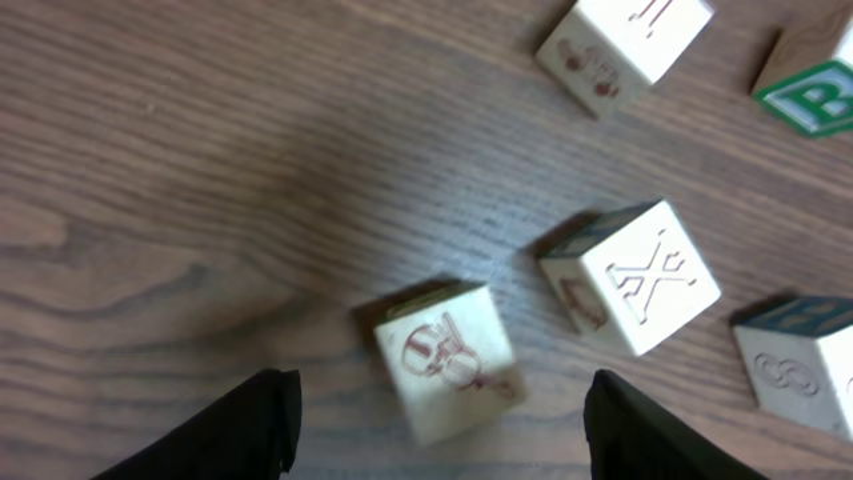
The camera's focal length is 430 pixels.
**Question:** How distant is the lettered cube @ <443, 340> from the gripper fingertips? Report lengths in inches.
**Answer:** about 0.5 inches

